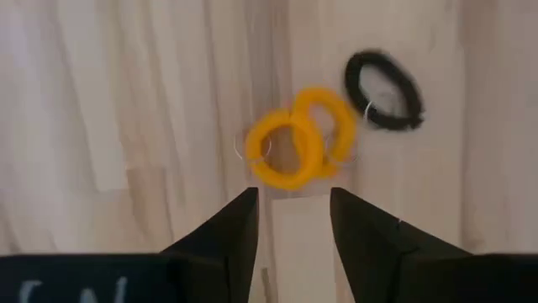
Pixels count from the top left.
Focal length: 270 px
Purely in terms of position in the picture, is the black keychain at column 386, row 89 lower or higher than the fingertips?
Higher.
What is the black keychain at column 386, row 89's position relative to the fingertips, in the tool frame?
Right 0.066 meters, then up 0.034 meters, then forward 0.087 meters.
